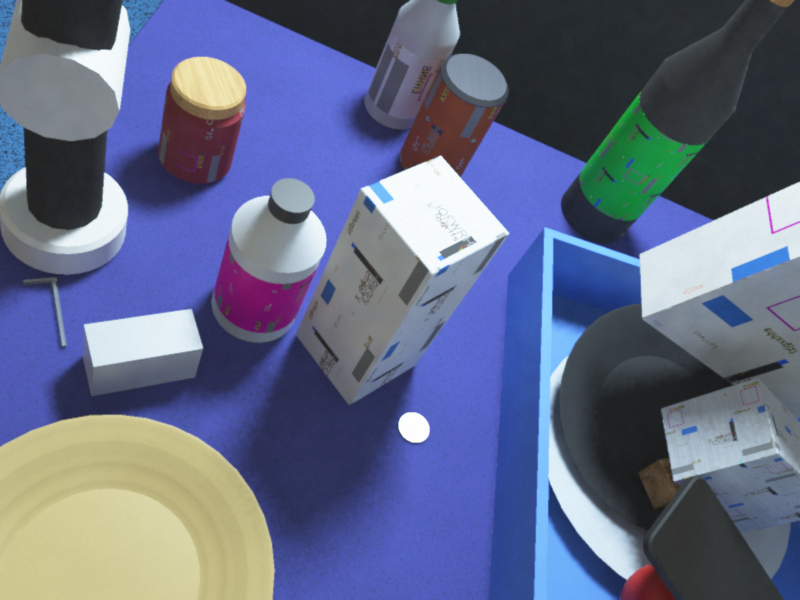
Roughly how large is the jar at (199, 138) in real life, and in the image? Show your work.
True span ~ 10.6 cm
Endpoints: (193, 182), (211, 58)
Span in pixels = sqrt((211 - 193)**2 + (182 - 58)**2) = 125 px
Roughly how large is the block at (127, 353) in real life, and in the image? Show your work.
True span ~ 7.8 cm
Endpoints: (84, 361), (199, 340)
Span in pixels = sqrt((199 - 84)**2 + (361 - 340)**2) = 117 px
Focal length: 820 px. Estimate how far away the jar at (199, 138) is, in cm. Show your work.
Distance = focal length * true span / span in pixels = 820 * 10.6 / 125 = 69.5 cm
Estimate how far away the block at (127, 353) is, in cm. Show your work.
Distance = focal length * true span / span in pixels = 820 * 7.8 / 117 = 54.7 cm
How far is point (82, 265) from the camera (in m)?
0.624
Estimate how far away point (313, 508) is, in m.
0.594
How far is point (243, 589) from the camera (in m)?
0.533
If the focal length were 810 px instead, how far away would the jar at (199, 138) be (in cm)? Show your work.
Distance = focal length * true span / span in pixels = 810 * 10.6 / 125 = 68.7 cm
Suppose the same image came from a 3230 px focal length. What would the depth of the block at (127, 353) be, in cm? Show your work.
Distance = focal length * true span / span in pixels = 3230 * 7.8 / 117 = 215.3 cm
